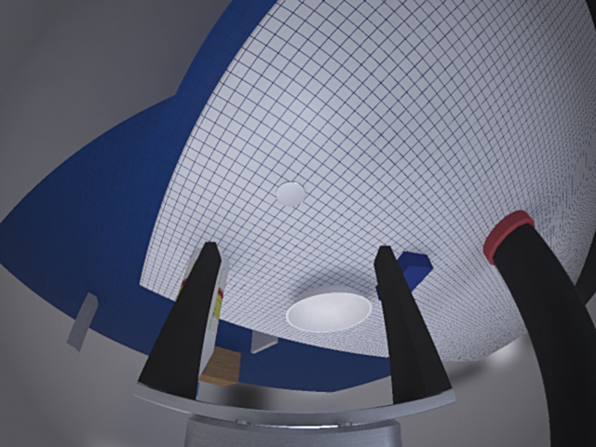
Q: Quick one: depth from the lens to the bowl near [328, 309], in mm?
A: ~314 millimeters
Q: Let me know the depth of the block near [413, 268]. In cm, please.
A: ~23.1 centimeters
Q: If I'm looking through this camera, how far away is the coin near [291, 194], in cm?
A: ~19.2 centimeters
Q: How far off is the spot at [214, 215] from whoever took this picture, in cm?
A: ~20.7 centimeters
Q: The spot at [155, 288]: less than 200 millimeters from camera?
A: no
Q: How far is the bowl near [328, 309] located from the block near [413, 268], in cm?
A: ~13.7 centimeters
